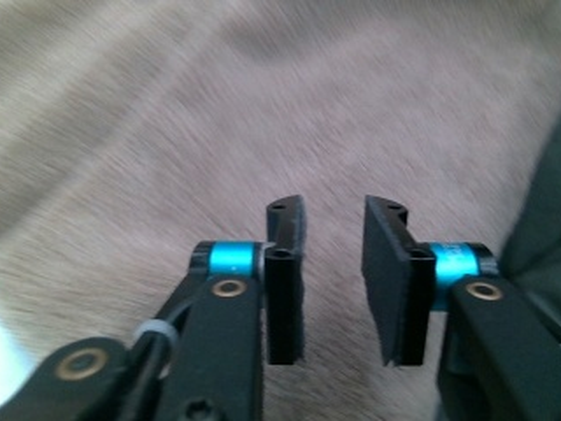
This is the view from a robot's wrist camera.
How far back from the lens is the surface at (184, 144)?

0.192 metres

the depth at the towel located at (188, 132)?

0.196 metres

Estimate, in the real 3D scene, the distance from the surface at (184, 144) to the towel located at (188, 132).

0.008 metres

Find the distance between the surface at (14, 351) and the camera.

0.143 metres

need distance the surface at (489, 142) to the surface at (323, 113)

0.086 metres

